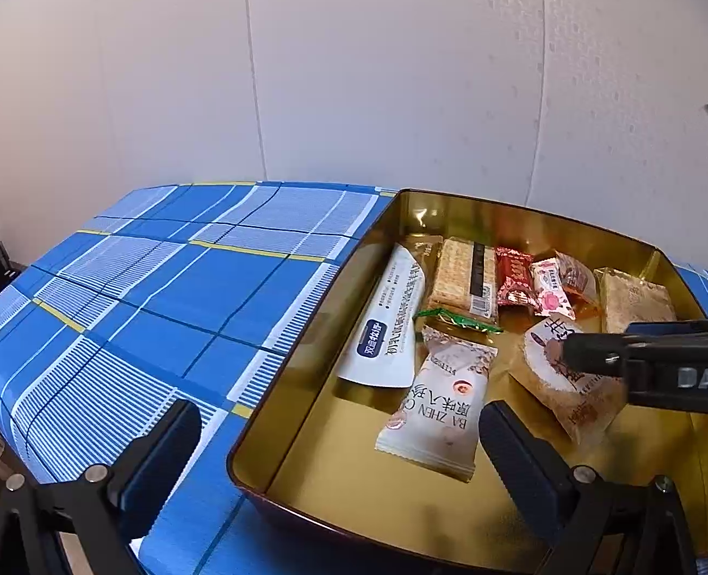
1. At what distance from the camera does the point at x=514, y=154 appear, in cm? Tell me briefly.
The scene depth at the point at x=514, y=154 is 37.1 cm.
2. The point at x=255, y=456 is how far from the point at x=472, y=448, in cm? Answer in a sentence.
In the real scene, the point at x=472, y=448 and the point at x=255, y=456 are separated by 10.2 cm, point to point.
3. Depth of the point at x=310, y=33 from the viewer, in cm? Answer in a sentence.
Measured from the camera, the point at x=310, y=33 is 34.6 cm away.
